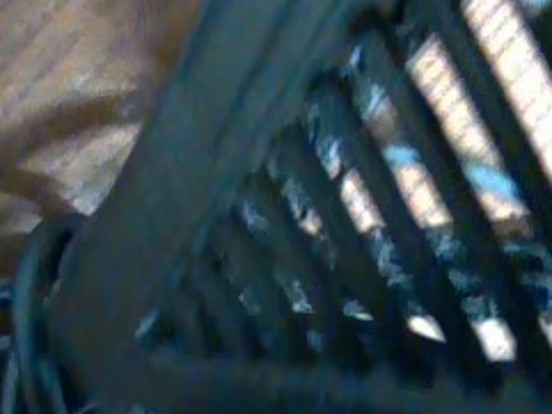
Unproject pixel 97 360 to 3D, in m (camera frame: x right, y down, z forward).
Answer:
(-0.021, 0.018, 0.084)

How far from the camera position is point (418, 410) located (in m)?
0.056

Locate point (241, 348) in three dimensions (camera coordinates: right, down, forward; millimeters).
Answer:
(-3, 13, 69)

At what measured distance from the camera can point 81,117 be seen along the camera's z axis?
0.375 feet

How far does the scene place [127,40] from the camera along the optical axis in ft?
0.386

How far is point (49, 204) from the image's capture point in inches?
4.40

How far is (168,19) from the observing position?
0.398ft

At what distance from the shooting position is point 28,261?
10.2 centimetres

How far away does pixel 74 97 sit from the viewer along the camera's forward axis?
0.114 metres

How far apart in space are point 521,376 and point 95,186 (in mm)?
78

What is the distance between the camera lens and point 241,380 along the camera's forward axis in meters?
0.067

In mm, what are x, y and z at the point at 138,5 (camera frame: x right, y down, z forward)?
(-22, -31, 119)

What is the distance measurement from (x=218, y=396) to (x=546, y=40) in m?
0.042

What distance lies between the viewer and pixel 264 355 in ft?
0.219
